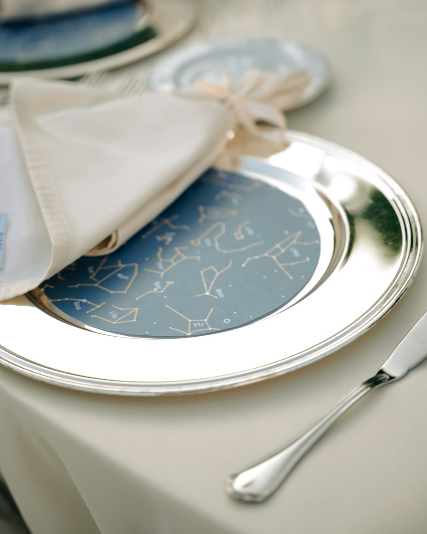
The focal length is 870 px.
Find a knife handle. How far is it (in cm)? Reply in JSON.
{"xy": [293, 452], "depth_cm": 51.1}
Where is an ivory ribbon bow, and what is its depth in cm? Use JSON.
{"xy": [256, 97], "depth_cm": 76.2}
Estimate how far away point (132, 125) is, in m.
0.727
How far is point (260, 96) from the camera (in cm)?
76.4
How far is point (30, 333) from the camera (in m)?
0.579
